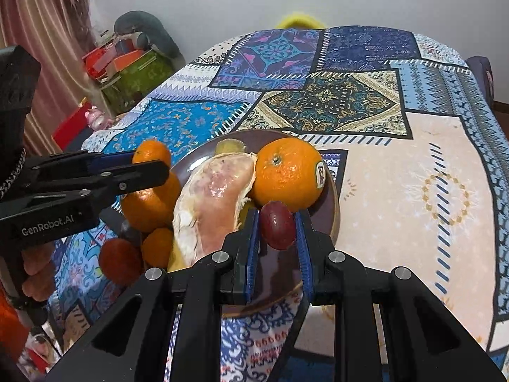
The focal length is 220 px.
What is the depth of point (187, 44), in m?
1.29
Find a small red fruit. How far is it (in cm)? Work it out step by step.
Location: (276, 221)
Edges: (273, 201), (280, 250)
Span in pixels = √((280 - 273)² + (250 - 201)²) = 49 px
True span ≈ 2.7 cm
Distance = focal length × true span / span in pixels = 220 × 2.7 / 49 = 12.1 cm
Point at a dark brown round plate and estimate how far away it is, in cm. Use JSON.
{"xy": [278, 275], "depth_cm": 14.4}
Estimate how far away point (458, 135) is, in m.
0.20
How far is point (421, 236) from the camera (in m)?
0.14
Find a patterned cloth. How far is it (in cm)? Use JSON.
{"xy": [433, 185], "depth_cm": 16.4}
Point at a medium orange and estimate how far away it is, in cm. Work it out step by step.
Location: (290, 167)
Edges: (256, 169), (325, 179)
Span in pixels = √((325 - 256)² + (179 - 169)²) = 70 px
True span ≈ 5.3 cm
Distance = focal length × true span / span in pixels = 220 × 5.3 / 70 = 16.7 cm
